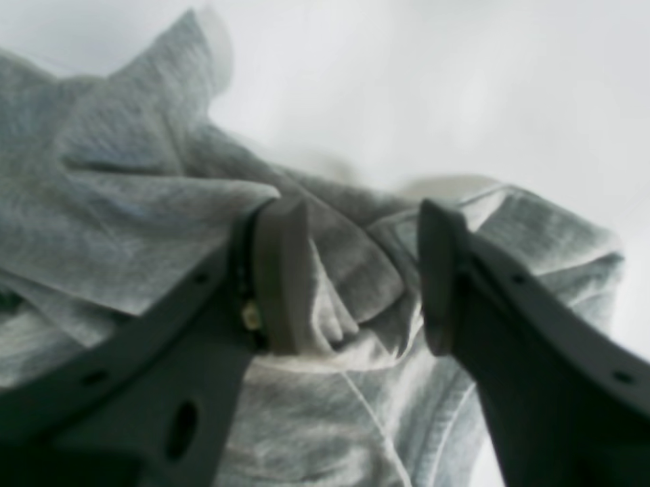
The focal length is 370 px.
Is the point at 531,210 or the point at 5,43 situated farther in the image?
the point at 5,43

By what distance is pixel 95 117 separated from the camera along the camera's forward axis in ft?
0.394

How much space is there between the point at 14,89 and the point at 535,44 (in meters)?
0.185

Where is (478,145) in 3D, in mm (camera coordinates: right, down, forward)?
(61, -39, 142)

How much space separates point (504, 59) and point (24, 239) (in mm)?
181

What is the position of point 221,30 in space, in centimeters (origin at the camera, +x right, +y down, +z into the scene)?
(-4.0, -8.4, 14.9)

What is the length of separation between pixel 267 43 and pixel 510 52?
0.311ft

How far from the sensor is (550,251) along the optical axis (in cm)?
11.5

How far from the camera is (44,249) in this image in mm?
128

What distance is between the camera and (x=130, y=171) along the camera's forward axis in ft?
0.409

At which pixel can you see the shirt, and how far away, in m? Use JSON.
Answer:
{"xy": [361, 291], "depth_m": 0.120}

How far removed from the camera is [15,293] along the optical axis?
133 millimetres

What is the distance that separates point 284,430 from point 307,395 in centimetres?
1.5

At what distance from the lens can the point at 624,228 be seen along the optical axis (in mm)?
139

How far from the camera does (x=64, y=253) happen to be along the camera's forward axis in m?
0.128

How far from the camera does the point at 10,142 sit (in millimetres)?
132
